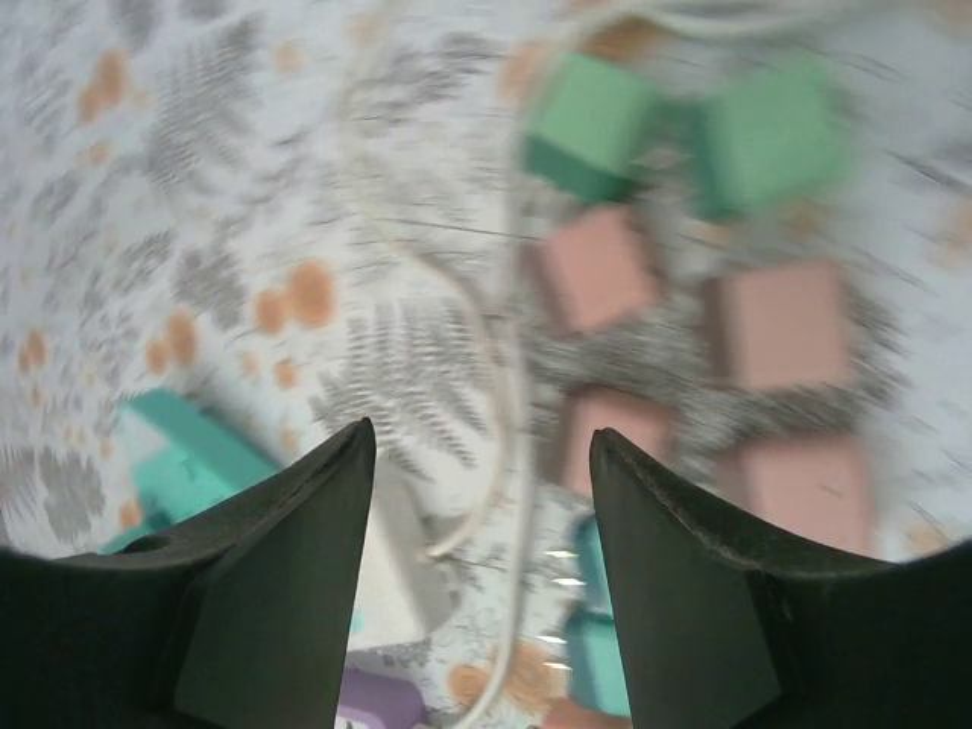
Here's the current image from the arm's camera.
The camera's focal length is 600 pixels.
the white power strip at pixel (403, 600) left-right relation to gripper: left
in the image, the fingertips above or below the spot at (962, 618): above
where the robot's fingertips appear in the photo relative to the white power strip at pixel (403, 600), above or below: above
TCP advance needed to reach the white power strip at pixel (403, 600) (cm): 2
